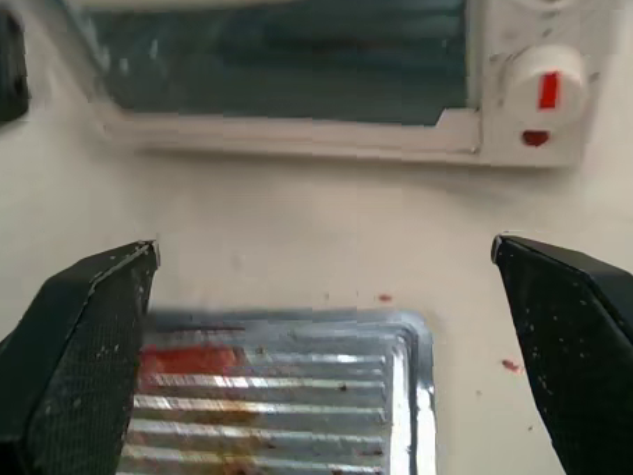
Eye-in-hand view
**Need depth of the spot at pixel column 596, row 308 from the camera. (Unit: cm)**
7.3 centimeters.

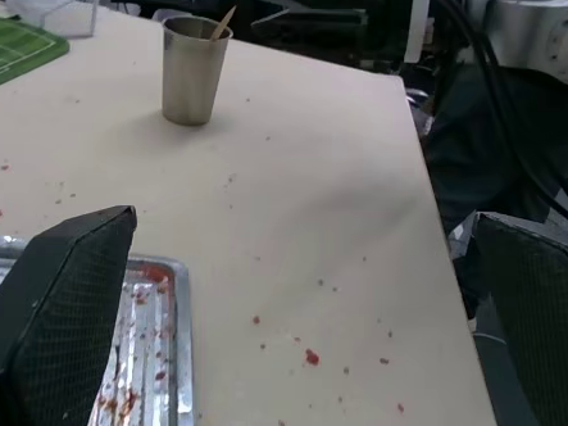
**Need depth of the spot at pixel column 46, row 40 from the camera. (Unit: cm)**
54.6 centimeters.

